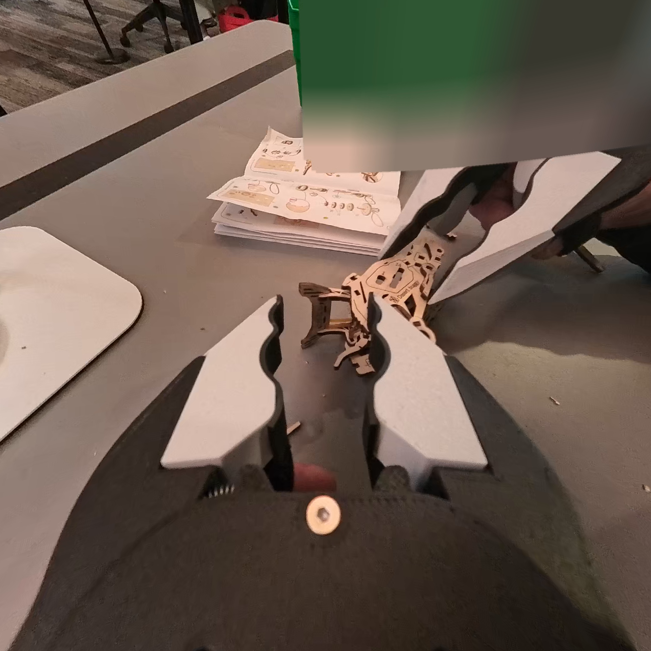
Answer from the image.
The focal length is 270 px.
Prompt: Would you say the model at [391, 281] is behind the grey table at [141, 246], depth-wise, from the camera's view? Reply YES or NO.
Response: NO

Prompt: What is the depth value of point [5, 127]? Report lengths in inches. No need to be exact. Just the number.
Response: 13

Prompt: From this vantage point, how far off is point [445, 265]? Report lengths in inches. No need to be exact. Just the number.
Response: 9

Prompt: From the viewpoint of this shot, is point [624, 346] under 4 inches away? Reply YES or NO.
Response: NO

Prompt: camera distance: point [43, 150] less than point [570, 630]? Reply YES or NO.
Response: NO

